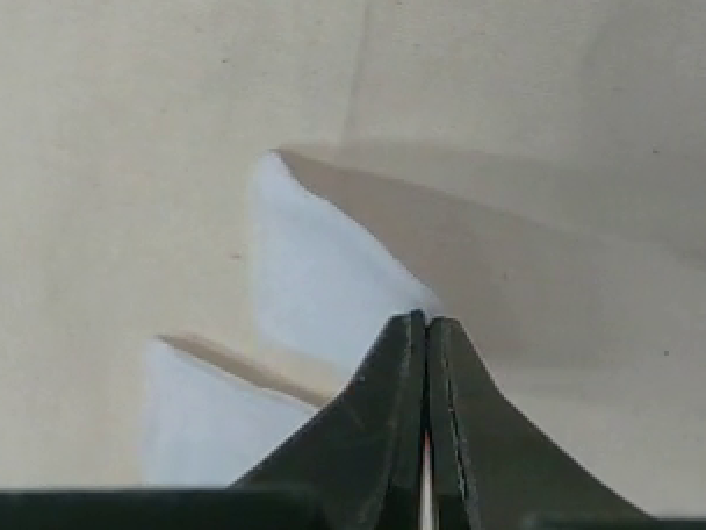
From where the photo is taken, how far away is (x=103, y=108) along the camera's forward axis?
19.0 centimetres

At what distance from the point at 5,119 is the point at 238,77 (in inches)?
2.19

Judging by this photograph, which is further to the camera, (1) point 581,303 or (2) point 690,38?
(1) point 581,303

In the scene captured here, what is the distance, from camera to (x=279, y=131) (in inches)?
7.20

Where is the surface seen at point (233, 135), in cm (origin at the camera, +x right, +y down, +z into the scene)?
(-2.4, -2.6, 18.6)

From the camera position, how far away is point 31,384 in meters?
0.247

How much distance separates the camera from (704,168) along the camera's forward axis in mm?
164

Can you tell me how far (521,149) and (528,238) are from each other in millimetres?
20

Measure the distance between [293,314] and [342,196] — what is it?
3.5cm

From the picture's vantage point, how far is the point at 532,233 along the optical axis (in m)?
0.182

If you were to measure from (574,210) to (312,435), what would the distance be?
102 millimetres

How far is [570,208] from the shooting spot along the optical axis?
0.176 metres

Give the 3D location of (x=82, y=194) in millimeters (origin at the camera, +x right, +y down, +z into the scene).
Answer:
(-59, -16, 205)

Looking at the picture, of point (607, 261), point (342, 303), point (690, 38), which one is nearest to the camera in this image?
point (690, 38)

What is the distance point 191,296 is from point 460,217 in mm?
69

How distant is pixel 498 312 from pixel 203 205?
0.220ft

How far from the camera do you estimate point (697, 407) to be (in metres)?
0.197

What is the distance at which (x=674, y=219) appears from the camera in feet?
0.563

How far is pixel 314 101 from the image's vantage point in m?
0.177

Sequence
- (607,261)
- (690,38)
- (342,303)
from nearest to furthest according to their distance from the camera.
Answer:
(690,38) → (607,261) → (342,303)

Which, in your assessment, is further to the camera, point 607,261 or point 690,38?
point 607,261

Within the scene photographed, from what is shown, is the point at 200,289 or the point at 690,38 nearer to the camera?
the point at 690,38

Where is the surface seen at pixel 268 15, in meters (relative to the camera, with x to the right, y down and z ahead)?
(-0.016, -0.046, 0.169)
